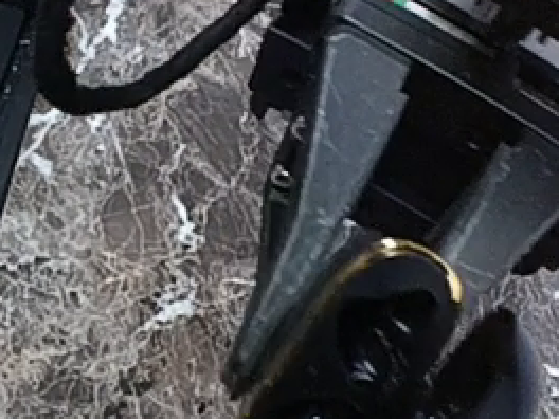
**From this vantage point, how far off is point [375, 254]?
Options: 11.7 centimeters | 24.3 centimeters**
11.7 centimeters

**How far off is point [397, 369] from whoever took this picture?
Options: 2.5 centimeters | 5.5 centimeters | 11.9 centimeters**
11.9 centimeters

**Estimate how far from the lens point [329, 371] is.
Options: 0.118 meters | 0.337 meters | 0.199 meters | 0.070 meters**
0.118 meters

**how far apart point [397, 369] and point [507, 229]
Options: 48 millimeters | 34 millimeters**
48 millimeters

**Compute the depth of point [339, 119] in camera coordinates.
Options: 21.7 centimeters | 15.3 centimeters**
15.3 centimeters

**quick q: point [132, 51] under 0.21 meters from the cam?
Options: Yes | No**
No

